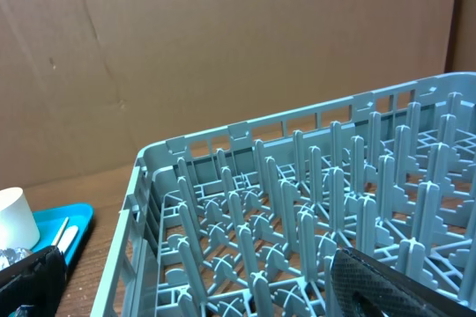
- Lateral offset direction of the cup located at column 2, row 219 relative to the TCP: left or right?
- Left, judging by the image.
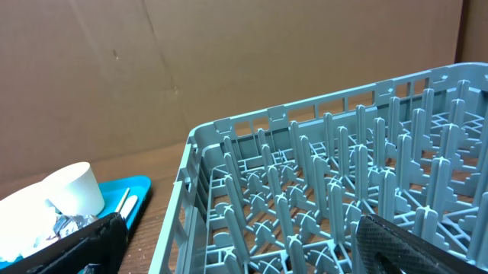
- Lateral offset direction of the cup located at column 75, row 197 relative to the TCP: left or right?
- Left, judging by the image.
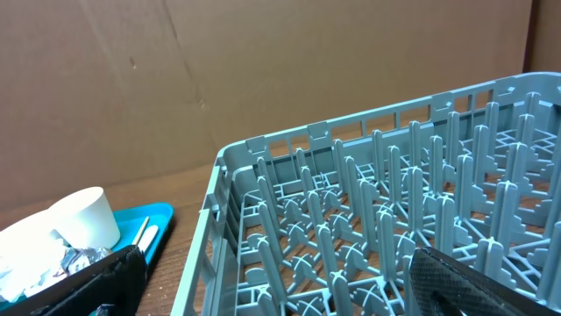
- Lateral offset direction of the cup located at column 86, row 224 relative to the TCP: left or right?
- Left, judging by the image.
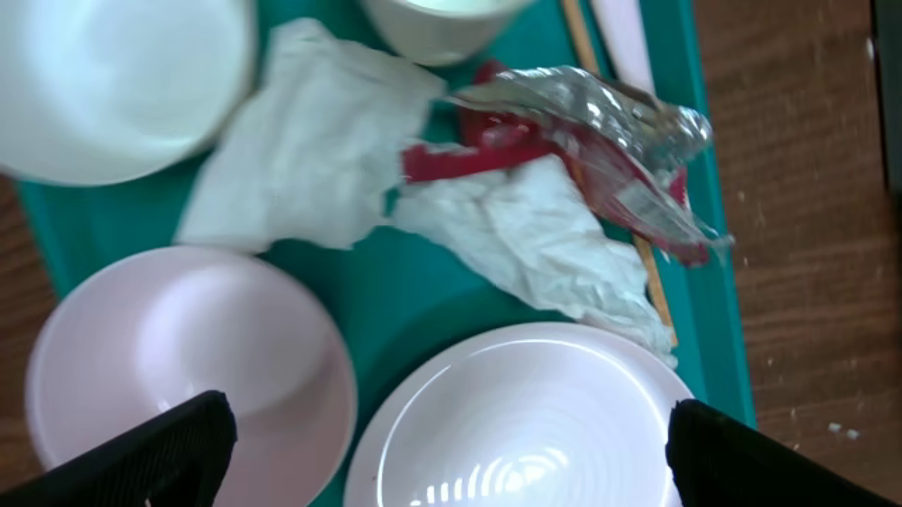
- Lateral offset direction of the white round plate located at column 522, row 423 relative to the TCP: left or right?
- Right, judging by the image.
